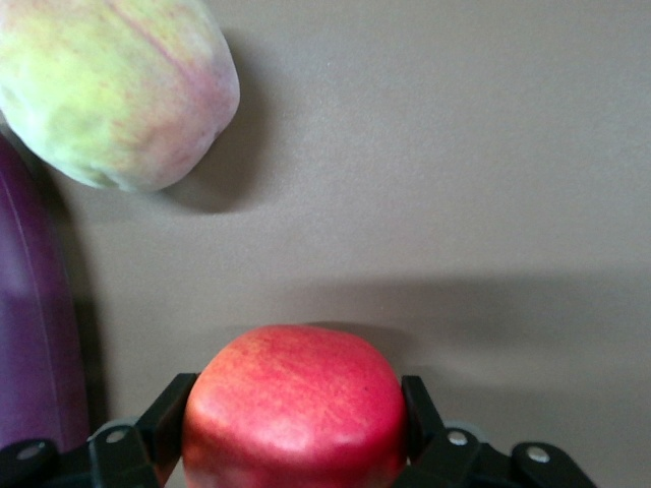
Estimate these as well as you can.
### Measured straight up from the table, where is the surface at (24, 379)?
Its height is 30mm.

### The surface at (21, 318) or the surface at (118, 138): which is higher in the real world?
The surface at (118, 138) is higher.

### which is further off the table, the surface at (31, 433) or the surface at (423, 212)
The surface at (31, 433) is higher.

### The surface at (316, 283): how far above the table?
It's 0mm up.

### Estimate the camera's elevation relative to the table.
The camera is at 172mm.

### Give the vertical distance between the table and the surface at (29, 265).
Its height is 27mm.

